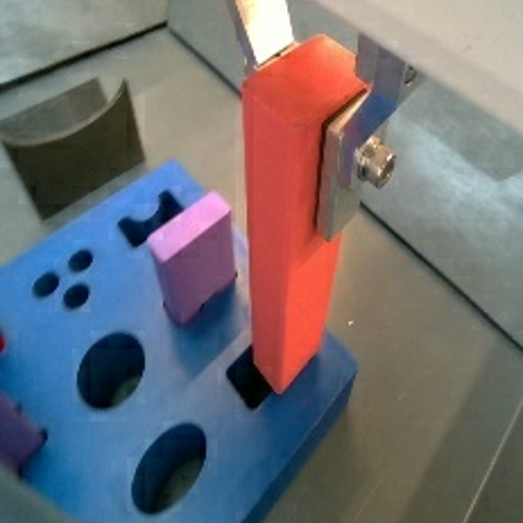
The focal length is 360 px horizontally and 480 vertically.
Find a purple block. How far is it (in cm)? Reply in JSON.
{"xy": [191, 252], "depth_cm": 22.4}
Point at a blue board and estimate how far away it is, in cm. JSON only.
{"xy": [82, 320], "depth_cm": 24.8}
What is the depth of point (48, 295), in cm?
27.4
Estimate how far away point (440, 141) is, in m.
0.349
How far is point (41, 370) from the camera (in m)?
0.228
